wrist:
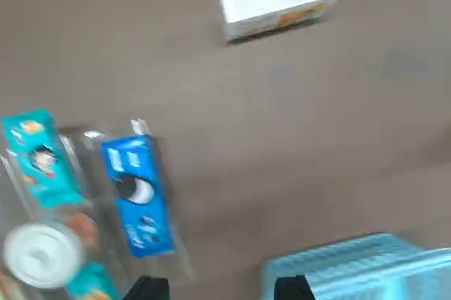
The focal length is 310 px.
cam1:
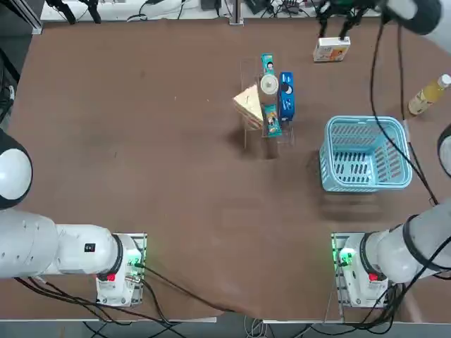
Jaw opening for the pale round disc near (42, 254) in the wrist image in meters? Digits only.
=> 0.09
